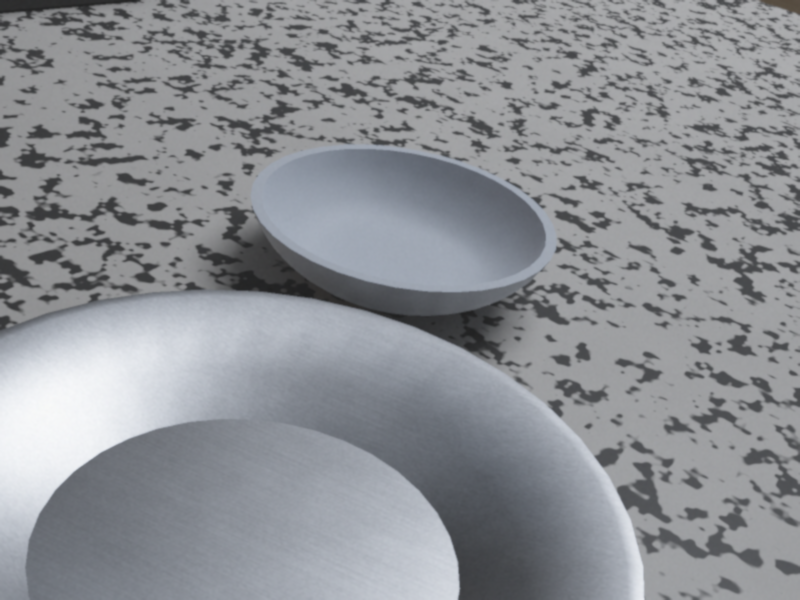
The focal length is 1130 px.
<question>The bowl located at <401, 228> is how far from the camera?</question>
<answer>34.2 cm</answer>
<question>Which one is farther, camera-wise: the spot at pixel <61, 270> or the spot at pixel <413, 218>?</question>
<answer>the spot at pixel <413, 218></answer>
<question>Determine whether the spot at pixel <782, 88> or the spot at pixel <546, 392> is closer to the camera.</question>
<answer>the spot at pixel <546, 392></answer>
